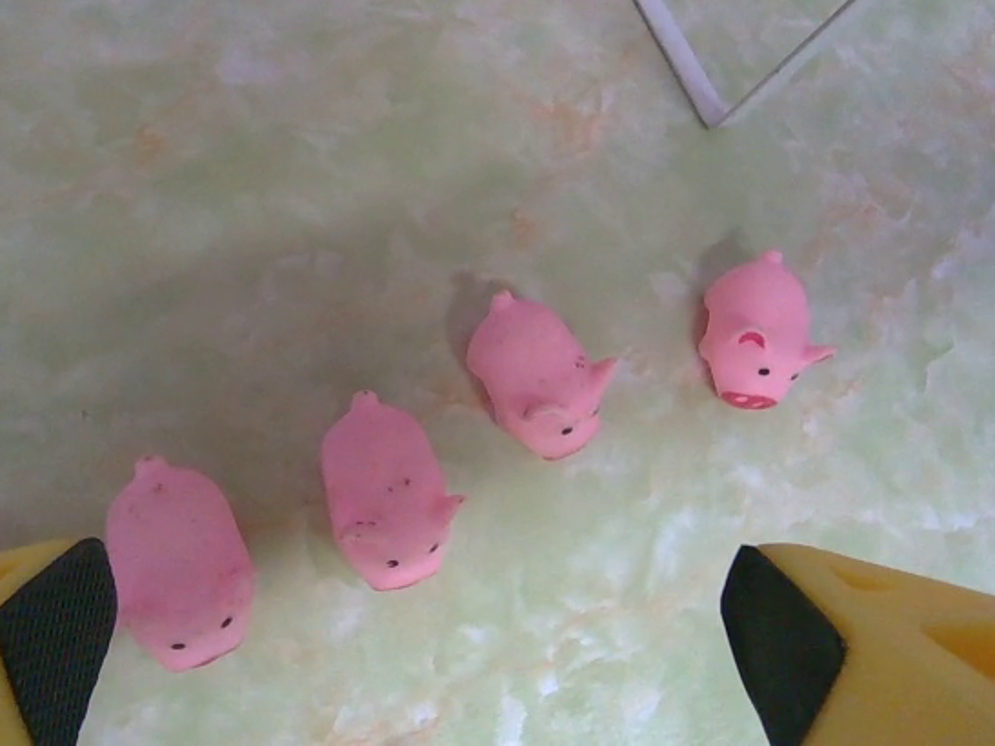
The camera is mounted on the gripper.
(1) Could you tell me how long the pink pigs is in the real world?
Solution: Approx. 1.8 inches
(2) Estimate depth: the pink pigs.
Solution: Approx. 6.9 inches
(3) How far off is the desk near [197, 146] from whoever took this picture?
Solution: Approx. 8.8 inches
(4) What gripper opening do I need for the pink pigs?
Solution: Approx. 1.2 inches
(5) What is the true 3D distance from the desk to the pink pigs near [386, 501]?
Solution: Approx. 4.9 inches
